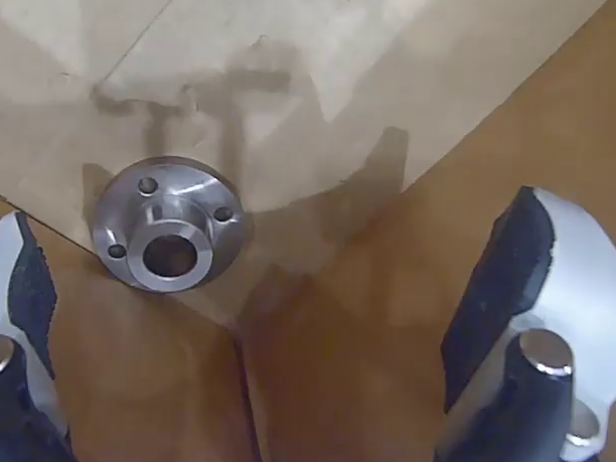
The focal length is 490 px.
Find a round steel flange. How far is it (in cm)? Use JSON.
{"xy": [167, 227], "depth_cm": 20.1}
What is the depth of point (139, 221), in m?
0.199
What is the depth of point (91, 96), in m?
0.186
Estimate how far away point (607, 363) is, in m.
0.080
